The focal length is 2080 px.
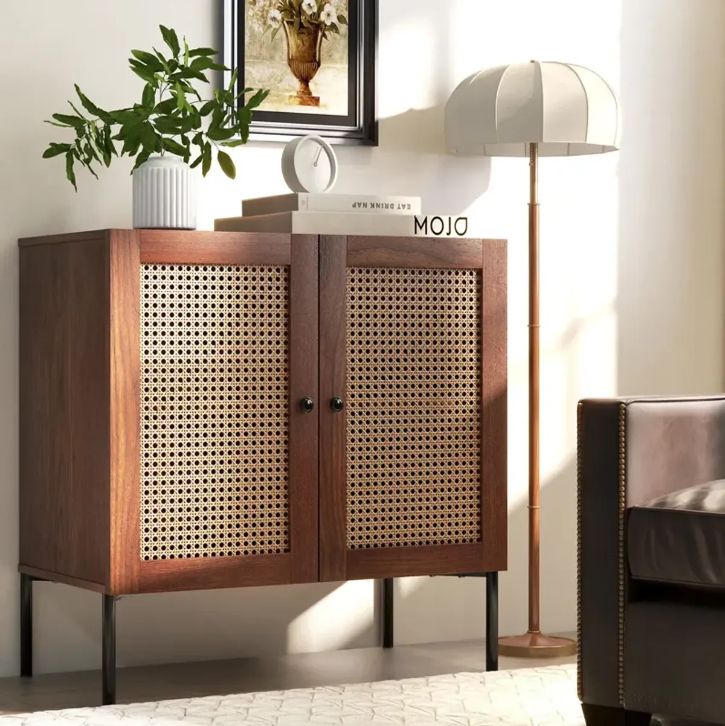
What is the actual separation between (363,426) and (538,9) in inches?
62.3

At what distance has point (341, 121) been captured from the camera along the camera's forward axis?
5.05 meters

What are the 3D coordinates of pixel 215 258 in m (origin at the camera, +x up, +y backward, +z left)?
(0.21, -4.15, 0.29)

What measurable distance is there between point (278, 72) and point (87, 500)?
131cm

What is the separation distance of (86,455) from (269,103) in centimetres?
118

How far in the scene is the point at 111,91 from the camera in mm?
4697

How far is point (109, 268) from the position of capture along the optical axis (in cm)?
399

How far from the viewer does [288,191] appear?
5019 mm

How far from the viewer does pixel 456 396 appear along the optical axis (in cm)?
451

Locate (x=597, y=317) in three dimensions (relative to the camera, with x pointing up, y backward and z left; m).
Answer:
(0.12, -5.60, -0.63)

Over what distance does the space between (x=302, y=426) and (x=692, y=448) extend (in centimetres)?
83

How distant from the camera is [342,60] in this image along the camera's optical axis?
5.05 metres

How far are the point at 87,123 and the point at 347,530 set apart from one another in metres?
1.01

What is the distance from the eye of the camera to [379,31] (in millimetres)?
5127

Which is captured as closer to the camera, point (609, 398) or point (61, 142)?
point (609, 398)

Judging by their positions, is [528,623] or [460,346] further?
[528,623]

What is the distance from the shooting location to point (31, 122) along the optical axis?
4568 mm

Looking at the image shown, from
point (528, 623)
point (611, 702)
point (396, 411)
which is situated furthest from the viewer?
point (528, 623)

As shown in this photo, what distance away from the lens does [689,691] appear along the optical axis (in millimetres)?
3509

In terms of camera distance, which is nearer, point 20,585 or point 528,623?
point 20,585

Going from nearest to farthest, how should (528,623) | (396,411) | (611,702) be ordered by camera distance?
(611,702) < (396,411) < (528,623)

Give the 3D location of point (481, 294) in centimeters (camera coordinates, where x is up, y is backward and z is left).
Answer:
(15, -457, -26)

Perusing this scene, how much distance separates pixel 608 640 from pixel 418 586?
1581 millimetres
